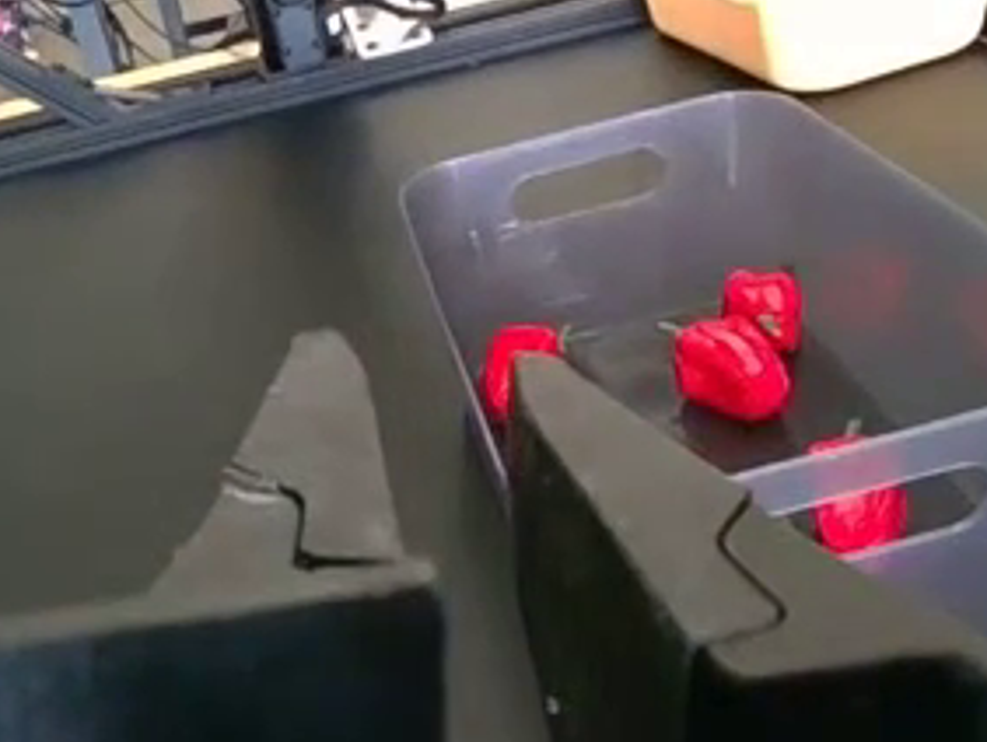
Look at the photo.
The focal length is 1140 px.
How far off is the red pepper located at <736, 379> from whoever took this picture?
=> I'd say 35 cm.
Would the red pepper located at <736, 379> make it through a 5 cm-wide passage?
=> Yes
